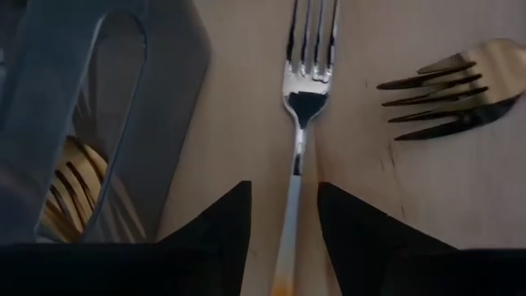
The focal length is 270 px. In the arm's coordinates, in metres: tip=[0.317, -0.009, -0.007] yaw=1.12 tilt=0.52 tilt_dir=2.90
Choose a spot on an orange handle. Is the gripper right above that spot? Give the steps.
Orange handle: at (283, 280)
Where the gripper would land: (289, 196)
Gap right in the image ≈ -0.003 m
Gap up in the image ≈ -0.034 m
Image right, in the arm's axes = (cos(yaw), sin(yaw)) = (cos(1.12), sin(1.12)) = (0.436, 0.900)
Image up, in the arm's axes = (-sin(yaw), cos(yaw)) = (-0.900, 0.436)
Move = gap right × image right + gap up × image up = -0.003 × (0.436, 0.900) + (-0.034) × (-0.900, 0.436) = (0.029, -0.018) m
Goal = tip + move = (0.317, -0.009) + (0.029, -0.018) = (0.346, -0.027) m
Distance to move = √(0.029² + (-0.018)²) = 0.034 m
Lined up (within 0.02 m)? 0.034 ≥ 0.02, so no
